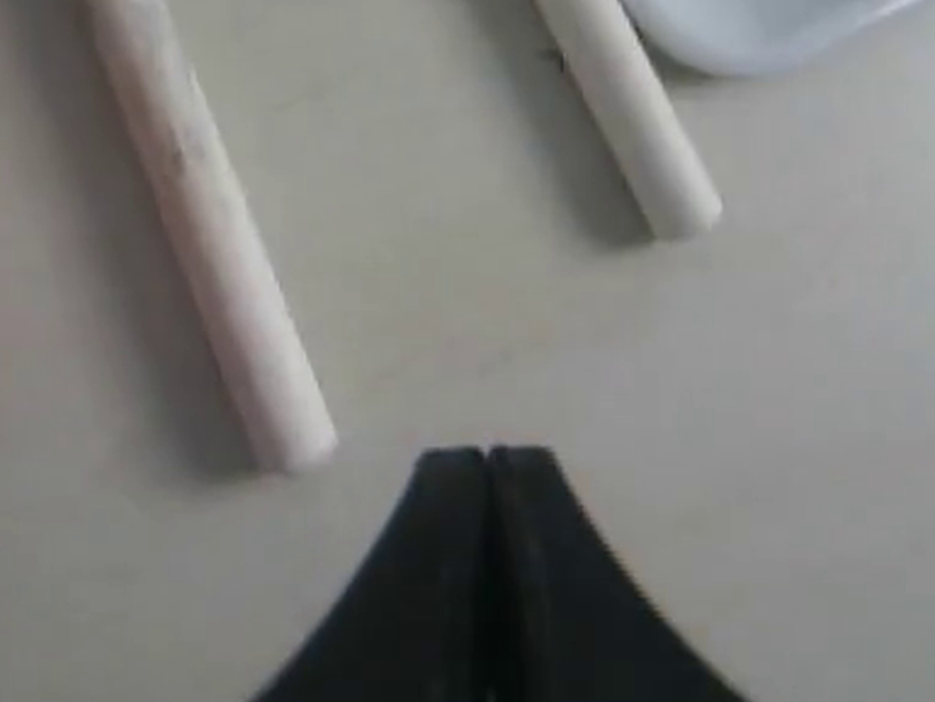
Prompt: What's the remaining forward stroke to the drumstick located at <200, 197>?
Response: 9.5 centimetres

Prompt: How far up or down in the gripper frame must the TCP shift to be aligned with the drumstick located at <200, 197>?
Response: 0.2 centimetres up

Prompt: What side-to-side motion aligns the claw with the drumstick located at <200, 197>?
Response: 4.9 centimetres to the left

